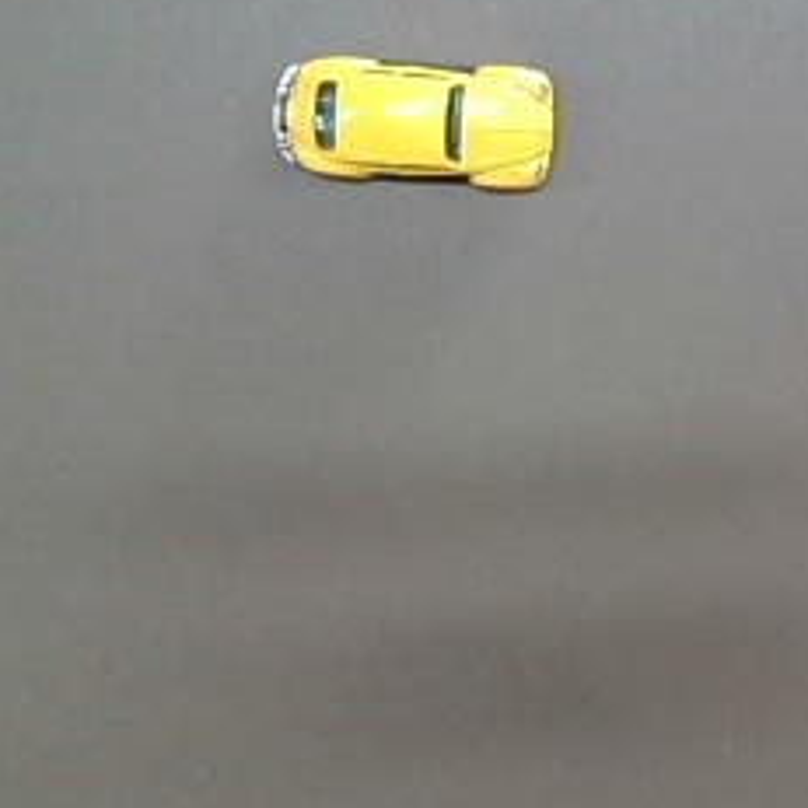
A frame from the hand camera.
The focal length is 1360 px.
* **the yellow beetle car width estimate (cm):** 4.1
* **the yellow beetle car estimated length (cm):** 10.9
* **the yellow beetle car distance from lens (cm):** 52.1
